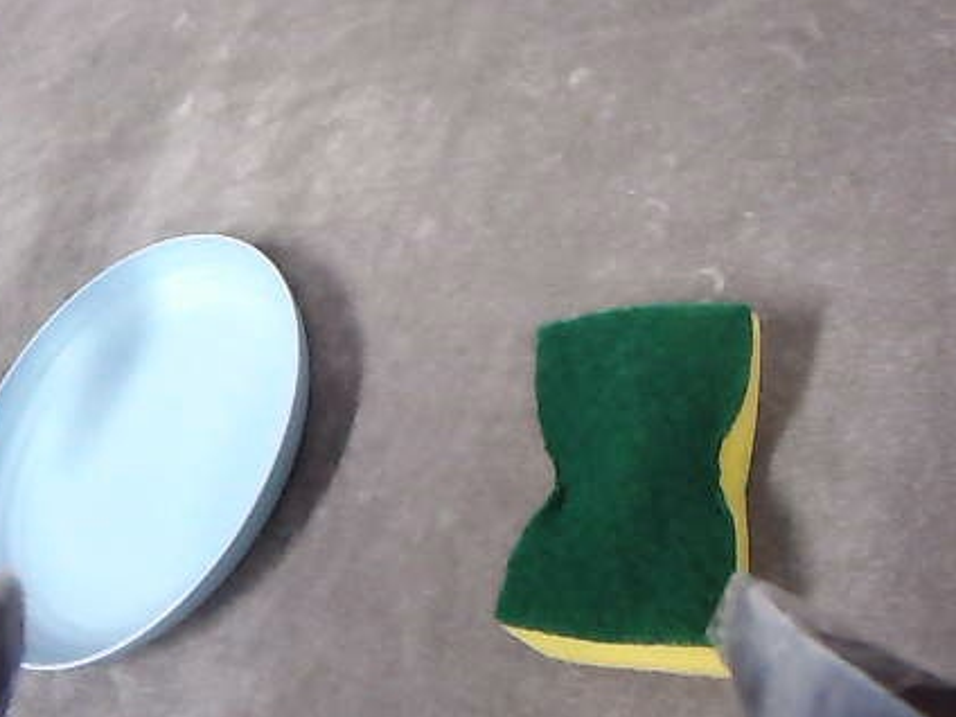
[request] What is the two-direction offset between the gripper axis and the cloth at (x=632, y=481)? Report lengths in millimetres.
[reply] right: 70 mm / down: 48 mm
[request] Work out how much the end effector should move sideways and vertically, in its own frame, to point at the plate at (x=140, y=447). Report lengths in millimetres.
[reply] left: 107 mm / down: 109 mm
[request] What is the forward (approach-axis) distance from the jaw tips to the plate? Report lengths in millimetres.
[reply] 304 mm
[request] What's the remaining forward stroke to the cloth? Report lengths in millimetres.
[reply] 138 mm
